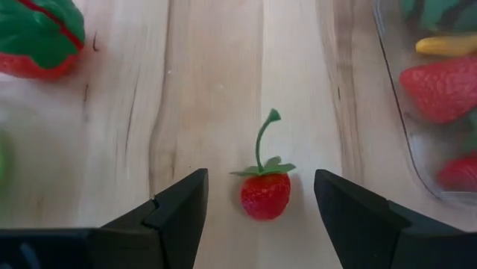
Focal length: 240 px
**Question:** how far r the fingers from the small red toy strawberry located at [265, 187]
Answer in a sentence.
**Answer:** Distance from the claw tips to the small red toy strawberry located at [265, 187] is estimated at 0.5 cm.

